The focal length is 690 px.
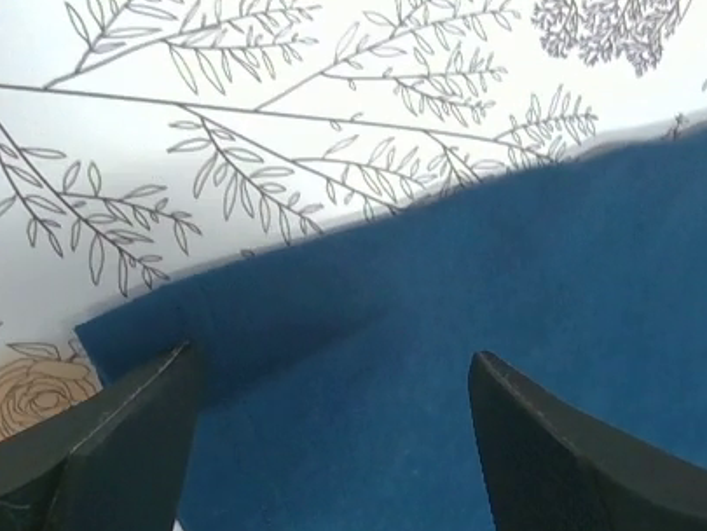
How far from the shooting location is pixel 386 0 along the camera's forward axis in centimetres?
14.6

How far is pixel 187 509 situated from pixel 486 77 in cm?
12.5

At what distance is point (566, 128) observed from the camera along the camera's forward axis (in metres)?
0.179

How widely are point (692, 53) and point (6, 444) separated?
19.1 cm

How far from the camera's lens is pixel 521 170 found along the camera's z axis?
0.176 metres

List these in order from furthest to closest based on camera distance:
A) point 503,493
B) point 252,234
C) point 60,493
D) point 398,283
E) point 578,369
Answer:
point 578,369
point 398,283
point 252,234
point 503,493
point 60,493

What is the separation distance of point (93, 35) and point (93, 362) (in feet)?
0.213

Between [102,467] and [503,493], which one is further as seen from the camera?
[503,493]

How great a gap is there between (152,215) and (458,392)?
9.8 centimetres

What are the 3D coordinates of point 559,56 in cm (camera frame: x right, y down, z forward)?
(5.1, -5.1, 17.1)

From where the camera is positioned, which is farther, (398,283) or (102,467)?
(398,283)

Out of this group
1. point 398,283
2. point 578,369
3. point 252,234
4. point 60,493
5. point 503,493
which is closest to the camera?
point 60,493

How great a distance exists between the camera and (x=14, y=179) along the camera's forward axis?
0.124 metres

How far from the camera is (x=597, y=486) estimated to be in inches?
3.05

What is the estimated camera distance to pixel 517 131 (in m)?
0.173

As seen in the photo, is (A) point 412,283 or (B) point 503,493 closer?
(B) point 503,493

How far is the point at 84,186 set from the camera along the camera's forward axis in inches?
5.14

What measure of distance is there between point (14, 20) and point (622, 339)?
185 mm

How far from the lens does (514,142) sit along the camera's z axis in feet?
0.568

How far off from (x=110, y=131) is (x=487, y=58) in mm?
87

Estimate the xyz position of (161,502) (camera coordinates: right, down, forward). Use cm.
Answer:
(-3.5, 4.3, 12.2)

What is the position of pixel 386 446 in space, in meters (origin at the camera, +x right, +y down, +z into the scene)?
(0.009, 0.049, 0.185)

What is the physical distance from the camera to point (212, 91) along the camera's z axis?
136 mm
